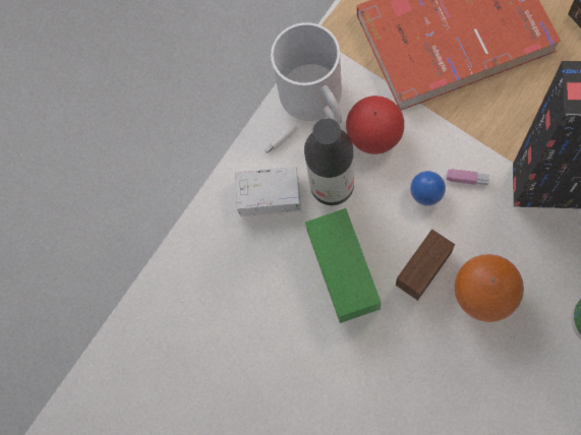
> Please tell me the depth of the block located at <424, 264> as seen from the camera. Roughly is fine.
103 cm.
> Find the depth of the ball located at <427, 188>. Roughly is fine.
105 cm.
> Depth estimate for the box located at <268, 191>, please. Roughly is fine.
108 cm.
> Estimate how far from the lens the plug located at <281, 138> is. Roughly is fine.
112 cm.
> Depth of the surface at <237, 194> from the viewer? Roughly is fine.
108 cm.
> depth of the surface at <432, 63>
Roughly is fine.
111 cm.
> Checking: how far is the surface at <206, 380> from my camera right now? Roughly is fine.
105 cm.
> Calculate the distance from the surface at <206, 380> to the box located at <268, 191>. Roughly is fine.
24 cm.
